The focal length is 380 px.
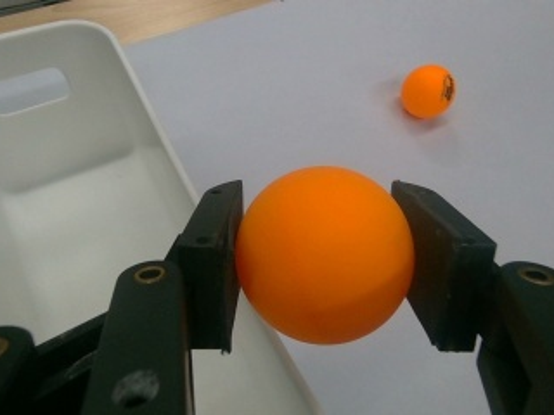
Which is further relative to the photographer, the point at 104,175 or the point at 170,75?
the point at 170,75

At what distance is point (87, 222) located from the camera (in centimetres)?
23.5

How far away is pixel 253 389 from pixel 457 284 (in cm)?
15.8

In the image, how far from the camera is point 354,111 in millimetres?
303

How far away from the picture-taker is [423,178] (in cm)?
28.0

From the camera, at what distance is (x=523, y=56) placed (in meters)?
0.357

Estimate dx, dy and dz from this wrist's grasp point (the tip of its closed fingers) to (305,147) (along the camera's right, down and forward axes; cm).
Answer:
(1.1, -4.7, 17.1)

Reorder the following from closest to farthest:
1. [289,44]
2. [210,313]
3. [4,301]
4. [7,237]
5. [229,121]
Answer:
[210,313], [4,301], [7,237], [229,121], [289,44]

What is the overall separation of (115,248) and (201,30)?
21.0cm

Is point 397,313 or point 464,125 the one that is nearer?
point 397,313

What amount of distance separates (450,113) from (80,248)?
0.298m

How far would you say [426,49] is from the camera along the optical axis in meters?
0.347

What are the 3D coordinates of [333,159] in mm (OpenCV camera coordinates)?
(42, -35, 280)

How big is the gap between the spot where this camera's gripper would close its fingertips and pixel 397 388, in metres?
0.154

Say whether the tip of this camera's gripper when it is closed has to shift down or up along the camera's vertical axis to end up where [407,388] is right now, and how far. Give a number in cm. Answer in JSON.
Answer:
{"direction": "down", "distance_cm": 10.1}

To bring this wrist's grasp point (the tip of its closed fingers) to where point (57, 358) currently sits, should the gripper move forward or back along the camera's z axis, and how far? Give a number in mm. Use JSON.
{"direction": "back", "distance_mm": 48}

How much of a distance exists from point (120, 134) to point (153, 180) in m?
0.036

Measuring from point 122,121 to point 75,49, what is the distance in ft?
0.170

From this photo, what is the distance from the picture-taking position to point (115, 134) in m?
0.241

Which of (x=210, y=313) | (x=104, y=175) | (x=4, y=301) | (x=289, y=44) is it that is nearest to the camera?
(x=210, y=313)

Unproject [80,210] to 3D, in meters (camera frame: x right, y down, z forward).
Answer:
(-0.125, 0.002, 0.238)

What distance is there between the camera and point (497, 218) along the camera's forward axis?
0.890ft

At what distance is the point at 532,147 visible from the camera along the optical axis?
0.306 meters

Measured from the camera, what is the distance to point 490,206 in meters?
0.275

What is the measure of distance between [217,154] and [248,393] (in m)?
0.159

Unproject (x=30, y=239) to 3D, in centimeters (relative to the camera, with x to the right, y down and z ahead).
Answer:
(-14.9, 1.9, 22.6)

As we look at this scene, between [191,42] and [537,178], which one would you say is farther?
[191,42]
